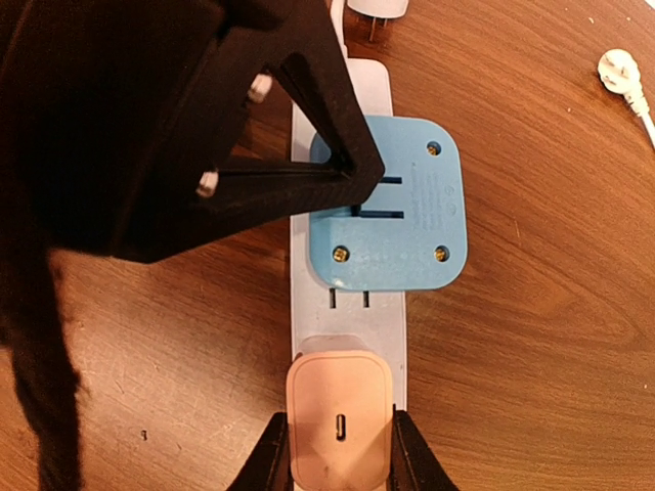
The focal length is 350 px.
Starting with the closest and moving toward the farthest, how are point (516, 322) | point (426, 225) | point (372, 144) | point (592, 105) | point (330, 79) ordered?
point (330, 79) → point (372, 144) → point (426, 225) → point (516, 322) → point (592, 105)

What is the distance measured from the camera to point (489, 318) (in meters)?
0.162

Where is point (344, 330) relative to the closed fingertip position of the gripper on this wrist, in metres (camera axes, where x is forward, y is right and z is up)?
(0.034, 0.003, 0.022)

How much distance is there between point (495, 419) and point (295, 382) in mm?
133

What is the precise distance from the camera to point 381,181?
0.121 meters

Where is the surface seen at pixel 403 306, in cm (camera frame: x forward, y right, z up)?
(12.9, 2.7, -2.4)

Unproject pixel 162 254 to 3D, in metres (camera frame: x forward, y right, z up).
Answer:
(0.065, -0.035, -0.002)

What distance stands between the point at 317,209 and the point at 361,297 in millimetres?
45

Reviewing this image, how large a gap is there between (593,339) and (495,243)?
9.4 cm

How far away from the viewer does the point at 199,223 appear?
6.8 cm

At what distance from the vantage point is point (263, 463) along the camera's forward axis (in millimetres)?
65

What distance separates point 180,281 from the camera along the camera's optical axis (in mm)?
154

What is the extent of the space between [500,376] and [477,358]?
0.019m

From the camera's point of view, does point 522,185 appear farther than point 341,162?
Yes

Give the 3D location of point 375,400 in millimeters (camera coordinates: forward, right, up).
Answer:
(84, 11, -41)

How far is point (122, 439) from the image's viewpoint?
0.455 ft

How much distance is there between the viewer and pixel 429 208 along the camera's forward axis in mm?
120

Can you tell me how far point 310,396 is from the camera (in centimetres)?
8.3

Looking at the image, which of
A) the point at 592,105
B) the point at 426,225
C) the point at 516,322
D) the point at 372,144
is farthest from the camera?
the point at 592,105

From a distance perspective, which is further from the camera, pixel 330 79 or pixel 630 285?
pixel 630 285

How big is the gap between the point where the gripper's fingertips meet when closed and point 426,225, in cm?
7.3

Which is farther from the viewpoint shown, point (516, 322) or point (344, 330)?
point (516, 322)

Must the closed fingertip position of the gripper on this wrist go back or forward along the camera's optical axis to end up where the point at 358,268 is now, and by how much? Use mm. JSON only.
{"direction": "forward", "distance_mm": 23}

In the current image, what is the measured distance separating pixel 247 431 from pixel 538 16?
341 mm

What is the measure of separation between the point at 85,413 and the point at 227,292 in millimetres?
111

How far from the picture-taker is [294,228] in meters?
0.133

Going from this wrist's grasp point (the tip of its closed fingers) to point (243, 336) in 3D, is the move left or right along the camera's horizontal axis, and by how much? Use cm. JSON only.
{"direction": "left", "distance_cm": 4.3}
